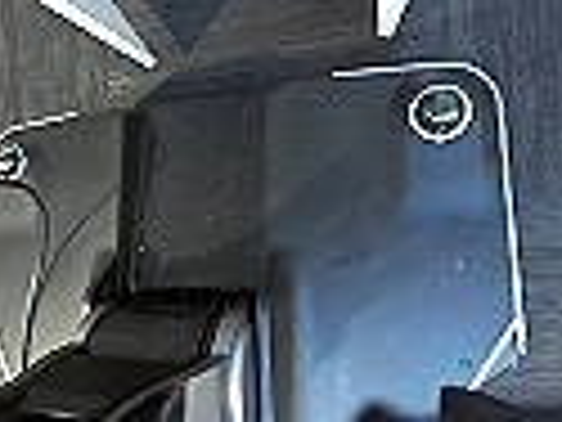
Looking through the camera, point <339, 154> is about 42.4 cm away.
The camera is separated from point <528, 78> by 63.6 cm.
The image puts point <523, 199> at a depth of 64.0 cm.
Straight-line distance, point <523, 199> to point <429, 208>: 33.7 cm.
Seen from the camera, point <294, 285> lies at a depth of 41.6 cm.
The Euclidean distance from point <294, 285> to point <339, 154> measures 14.6 cm.
